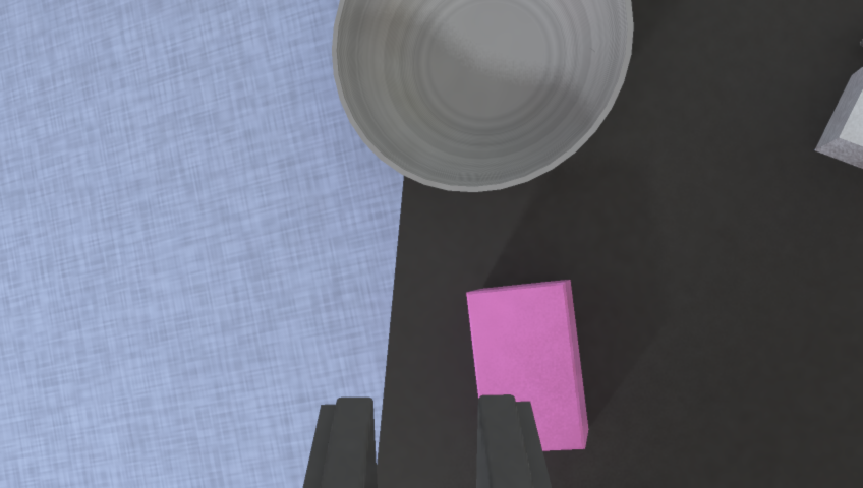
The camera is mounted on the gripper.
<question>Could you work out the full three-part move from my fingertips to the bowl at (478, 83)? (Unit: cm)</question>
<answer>right by 3.4, up by 1.4, forward by 32.0</answer>
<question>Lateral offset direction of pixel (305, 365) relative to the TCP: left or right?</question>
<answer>left</answer>
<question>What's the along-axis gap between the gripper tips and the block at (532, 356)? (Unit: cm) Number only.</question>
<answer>21.3</answer>
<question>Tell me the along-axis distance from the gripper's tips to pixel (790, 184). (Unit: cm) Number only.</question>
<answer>25.5</answer>
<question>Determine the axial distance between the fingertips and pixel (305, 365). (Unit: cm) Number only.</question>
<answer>28.4</answer>
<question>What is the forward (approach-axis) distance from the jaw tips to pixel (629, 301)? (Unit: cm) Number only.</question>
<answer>25.1</answer>
